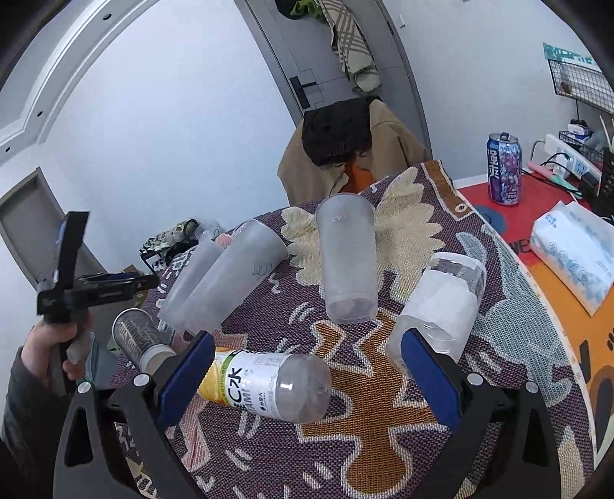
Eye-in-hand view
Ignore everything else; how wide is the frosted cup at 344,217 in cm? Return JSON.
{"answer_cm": 6.2}
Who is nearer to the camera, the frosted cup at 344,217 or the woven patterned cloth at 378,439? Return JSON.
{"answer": "woven patterned cloth"}
